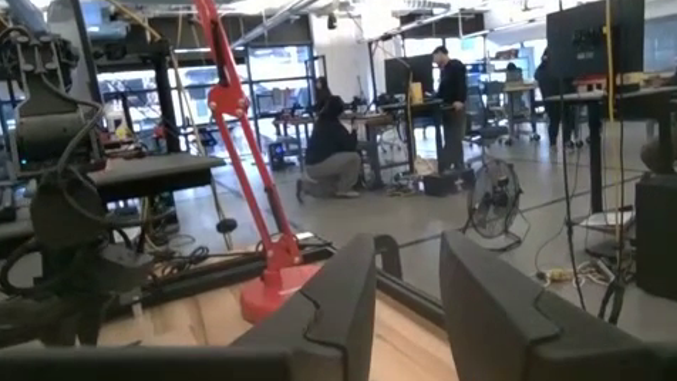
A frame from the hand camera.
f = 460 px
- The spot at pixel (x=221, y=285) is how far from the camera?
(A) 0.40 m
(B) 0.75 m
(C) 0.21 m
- (B)
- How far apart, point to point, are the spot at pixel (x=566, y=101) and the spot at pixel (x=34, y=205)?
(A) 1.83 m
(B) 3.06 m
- (B)
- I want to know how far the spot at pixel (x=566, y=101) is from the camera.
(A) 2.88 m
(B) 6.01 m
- (A)
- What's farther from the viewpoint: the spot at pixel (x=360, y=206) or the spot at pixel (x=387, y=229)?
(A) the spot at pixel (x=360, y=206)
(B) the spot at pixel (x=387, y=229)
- (A)
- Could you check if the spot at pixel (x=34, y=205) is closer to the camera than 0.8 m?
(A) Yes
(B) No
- (A)
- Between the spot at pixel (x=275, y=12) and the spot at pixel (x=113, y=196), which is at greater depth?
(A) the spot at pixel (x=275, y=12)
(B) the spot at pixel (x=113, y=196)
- (A)
